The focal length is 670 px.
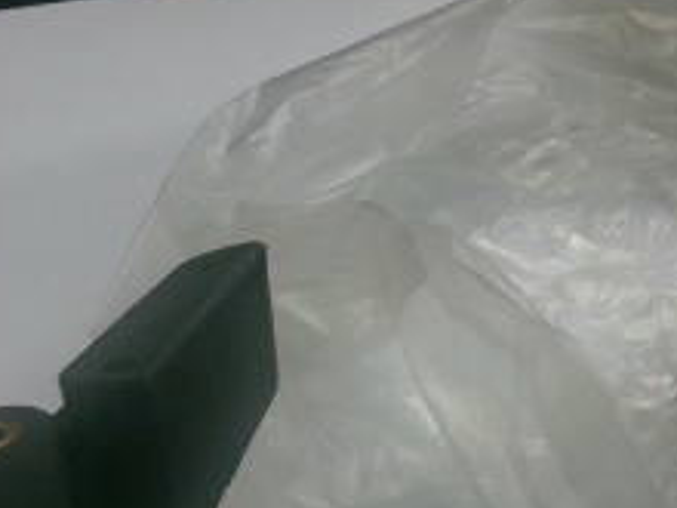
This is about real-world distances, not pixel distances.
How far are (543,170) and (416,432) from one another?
0.13 m

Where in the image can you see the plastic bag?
(552, 334)

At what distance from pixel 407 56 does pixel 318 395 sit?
0.13 meters

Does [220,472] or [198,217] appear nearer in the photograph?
[220,472]

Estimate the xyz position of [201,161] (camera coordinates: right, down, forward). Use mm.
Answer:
(-43, -29, 230)

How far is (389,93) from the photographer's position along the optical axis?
0.814 feet

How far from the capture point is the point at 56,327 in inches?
9.21

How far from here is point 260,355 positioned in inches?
4.05

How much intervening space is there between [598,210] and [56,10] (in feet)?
1.14

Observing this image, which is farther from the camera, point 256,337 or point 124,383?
point 256,337

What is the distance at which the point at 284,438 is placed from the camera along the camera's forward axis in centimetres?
18.7

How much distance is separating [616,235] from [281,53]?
0.749ft

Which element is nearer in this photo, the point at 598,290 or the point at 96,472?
the point at 96,472

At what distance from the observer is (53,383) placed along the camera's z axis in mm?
216

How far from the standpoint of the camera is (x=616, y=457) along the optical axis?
16.4 cm

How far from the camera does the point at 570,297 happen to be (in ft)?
0.73

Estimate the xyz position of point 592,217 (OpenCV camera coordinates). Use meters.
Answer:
(0.100, -0.015, 0.251)

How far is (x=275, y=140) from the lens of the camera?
232mm
